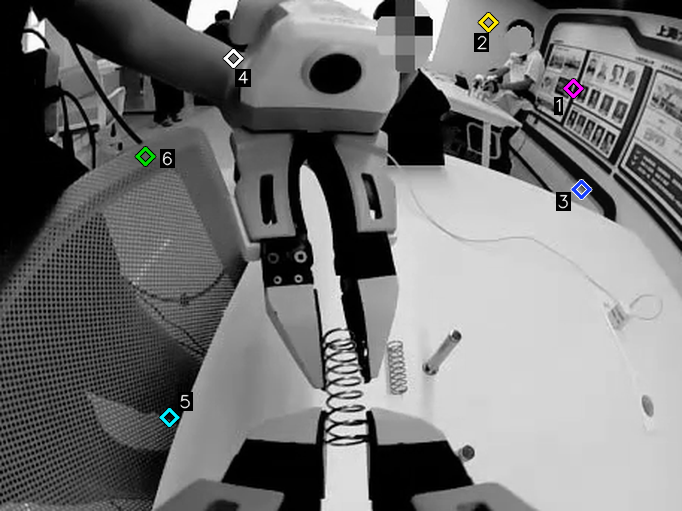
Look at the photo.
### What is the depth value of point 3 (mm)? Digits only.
2478

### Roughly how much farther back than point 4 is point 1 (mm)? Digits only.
2318

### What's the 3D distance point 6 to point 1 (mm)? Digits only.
4115

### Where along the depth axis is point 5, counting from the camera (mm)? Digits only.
250

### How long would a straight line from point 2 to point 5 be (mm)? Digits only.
5018

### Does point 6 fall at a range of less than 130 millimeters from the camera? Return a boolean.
False

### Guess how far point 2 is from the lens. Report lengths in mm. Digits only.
3152

